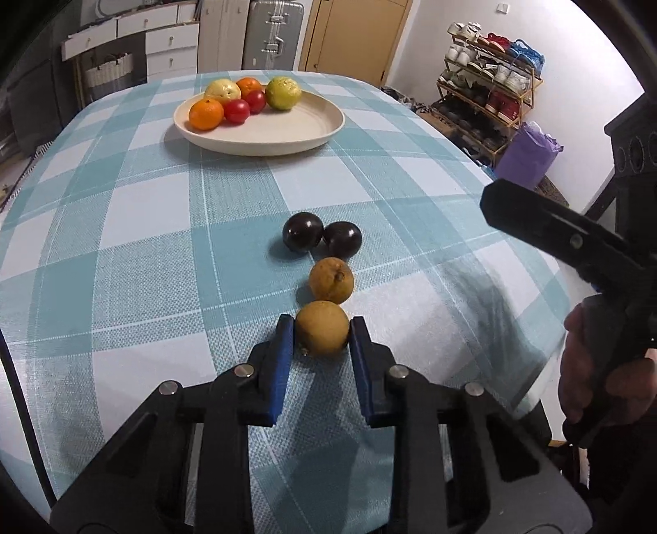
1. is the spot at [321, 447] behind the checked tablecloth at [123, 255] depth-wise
no
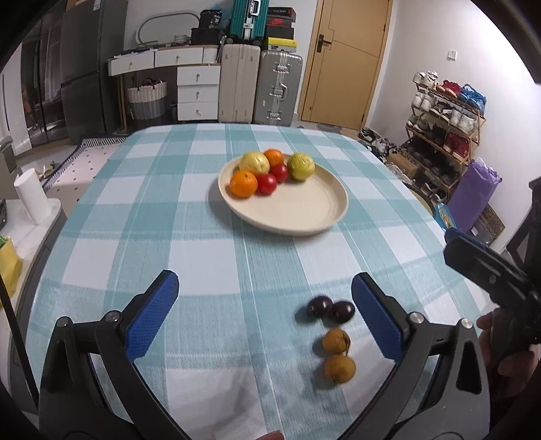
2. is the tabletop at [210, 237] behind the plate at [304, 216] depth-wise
no
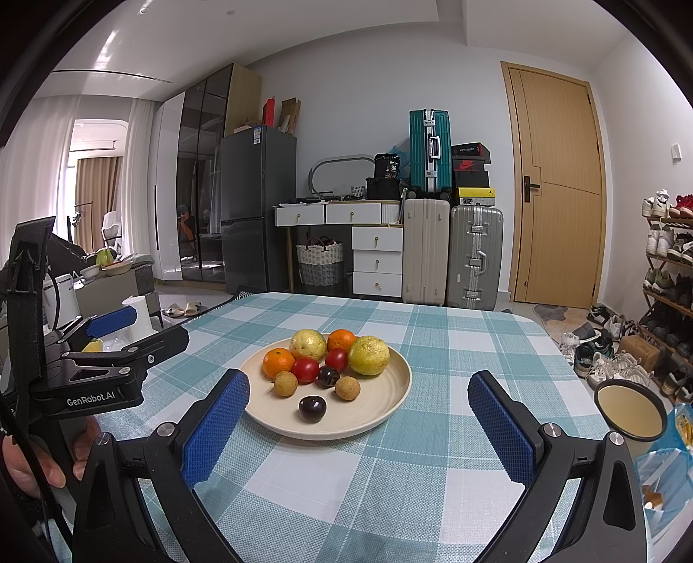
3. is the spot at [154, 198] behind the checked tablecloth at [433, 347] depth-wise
yes
